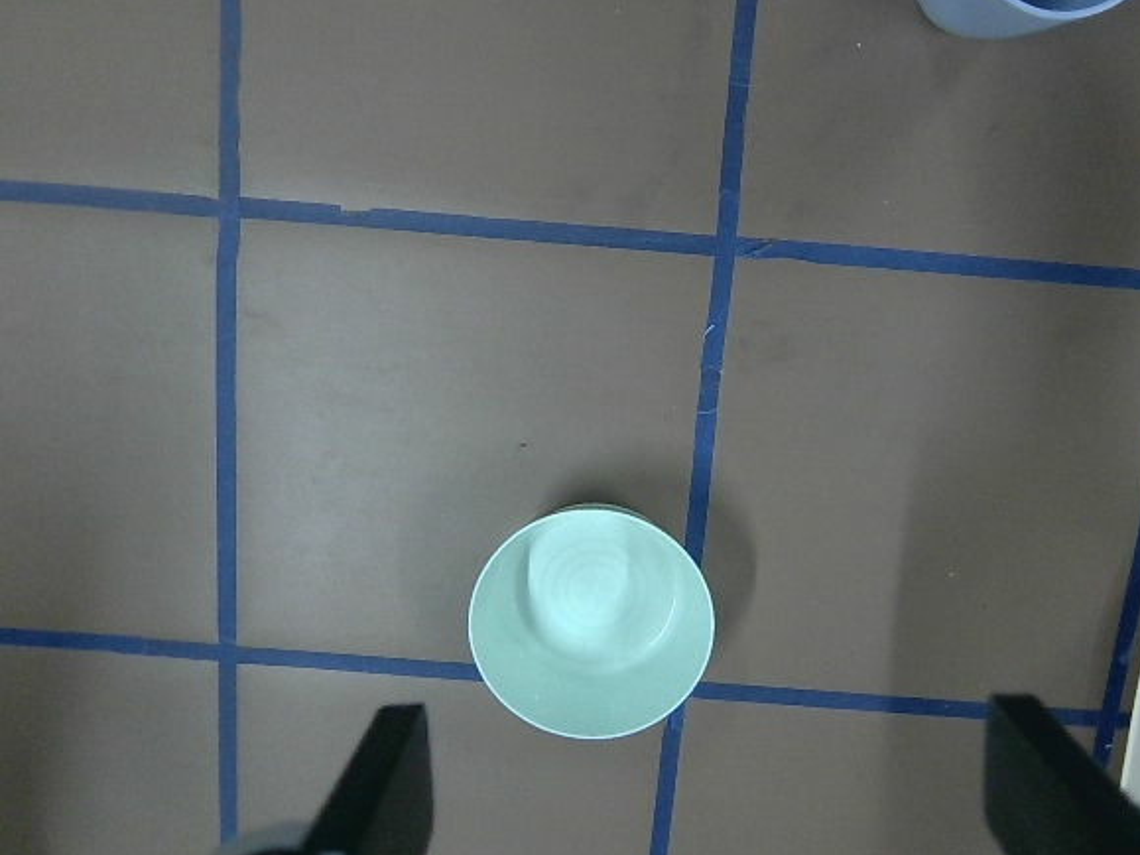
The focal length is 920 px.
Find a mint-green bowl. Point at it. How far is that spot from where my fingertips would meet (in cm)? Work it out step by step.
Where the fingertips would meet: at (701, 722), depth: about 16.0 cm
Mint-green bowl: at (593, 605), depth: about 48.3 cm
Ahead = object depth - fingertip depth = 48.3 - 16.0 = 32.3 cm
Right of the fingertips: about -3.3 cm
Down from the fingertips: about 5.4 cm
Straight-line distance = sqrt(ahead^2 + right^2 + down^2) = sqrt(32.3^2 + (-3.3)^2 + 5.4^2) = 32.9 cm
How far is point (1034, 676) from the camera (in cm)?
49.4
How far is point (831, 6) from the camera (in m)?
0.43
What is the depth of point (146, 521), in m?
0.47
